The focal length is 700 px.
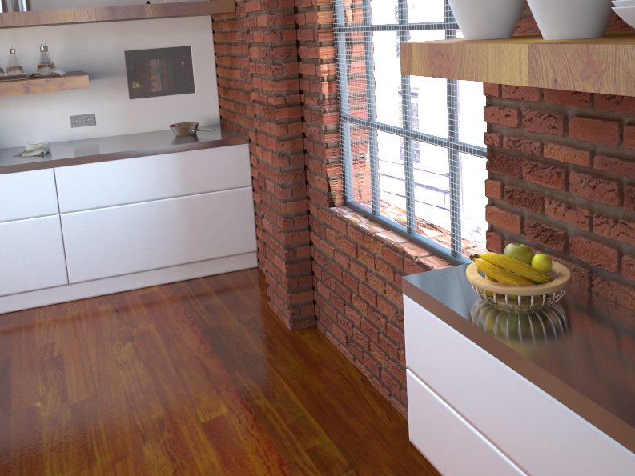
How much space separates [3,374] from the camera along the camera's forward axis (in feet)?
11.1

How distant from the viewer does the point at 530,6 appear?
4.39 ft

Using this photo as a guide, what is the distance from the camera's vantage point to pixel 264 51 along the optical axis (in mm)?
3339

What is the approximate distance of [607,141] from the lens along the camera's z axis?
5.20 ft

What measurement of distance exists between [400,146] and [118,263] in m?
4.80

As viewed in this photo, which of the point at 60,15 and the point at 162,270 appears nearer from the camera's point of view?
the point at 60,15

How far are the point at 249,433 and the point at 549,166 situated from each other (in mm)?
1627

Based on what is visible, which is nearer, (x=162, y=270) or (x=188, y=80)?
(x=162, y=270)

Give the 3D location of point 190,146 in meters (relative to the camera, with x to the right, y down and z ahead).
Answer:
(-0.77, -0.56, 4.22)

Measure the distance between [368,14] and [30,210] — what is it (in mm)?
2337

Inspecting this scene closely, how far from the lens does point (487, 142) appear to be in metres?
2.01

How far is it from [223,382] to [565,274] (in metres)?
1.92

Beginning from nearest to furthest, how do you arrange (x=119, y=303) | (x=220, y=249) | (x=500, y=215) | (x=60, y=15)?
(x=500, y=215)
(x=60, y=15)
(x=119, y=303)
(x=220, y=249)

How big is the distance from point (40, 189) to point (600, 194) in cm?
323

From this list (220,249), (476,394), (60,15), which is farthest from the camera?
(220,249)

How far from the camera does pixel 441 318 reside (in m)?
1.74

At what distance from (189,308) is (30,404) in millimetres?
1103

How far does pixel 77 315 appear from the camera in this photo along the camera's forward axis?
13.2 feet

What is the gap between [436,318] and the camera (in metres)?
1.76

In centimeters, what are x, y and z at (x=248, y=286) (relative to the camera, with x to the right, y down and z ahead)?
(-42, 29, 430)

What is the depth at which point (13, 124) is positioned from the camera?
14.7 feet

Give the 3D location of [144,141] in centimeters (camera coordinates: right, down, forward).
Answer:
(-110, -61, 441)

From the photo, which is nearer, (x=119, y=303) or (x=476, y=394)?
(x=476, y=394)
